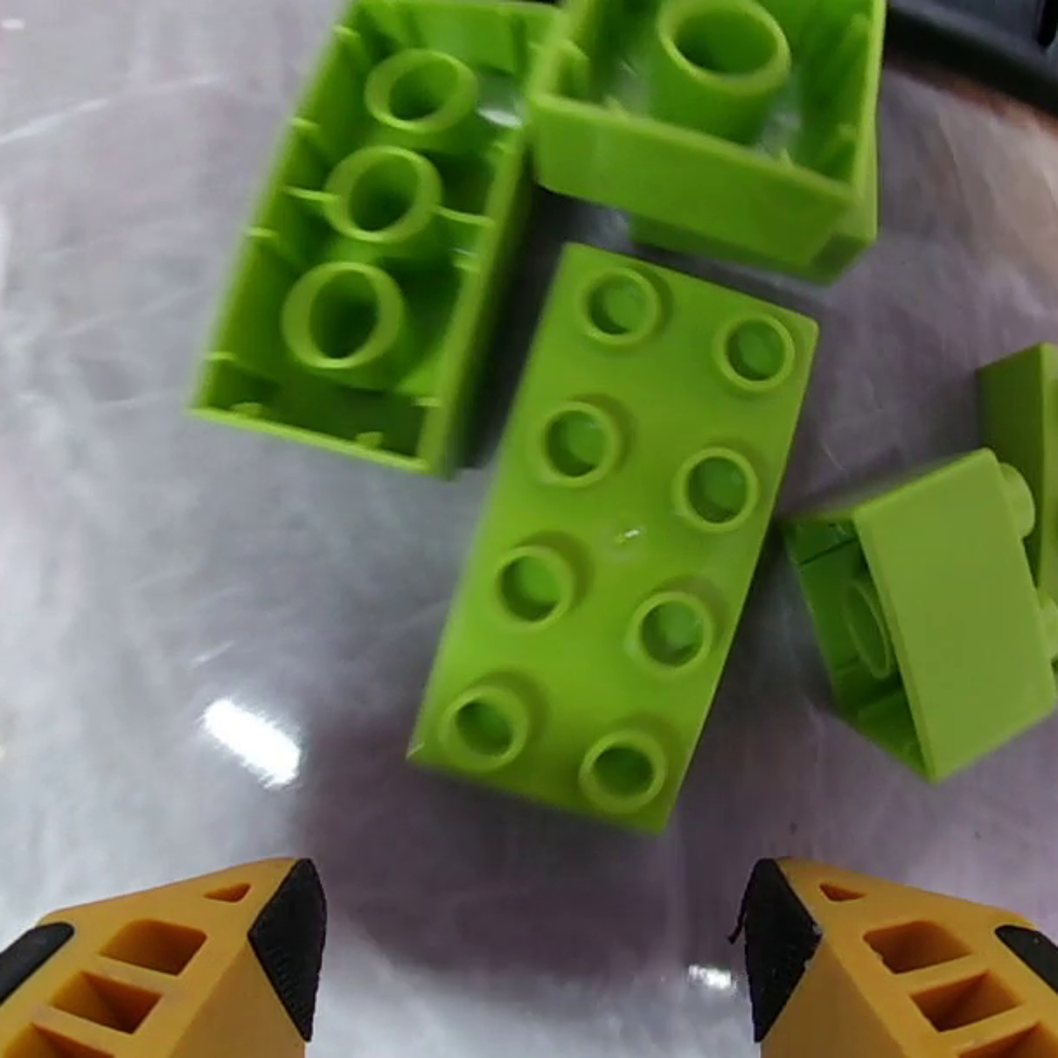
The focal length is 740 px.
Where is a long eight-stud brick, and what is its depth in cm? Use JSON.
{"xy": [602, 557], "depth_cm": 7.9}
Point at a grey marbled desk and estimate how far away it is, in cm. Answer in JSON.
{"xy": [21, 522], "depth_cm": 10.7}
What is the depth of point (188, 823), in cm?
10.5
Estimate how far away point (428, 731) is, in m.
0.082
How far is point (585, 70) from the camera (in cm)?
6.1
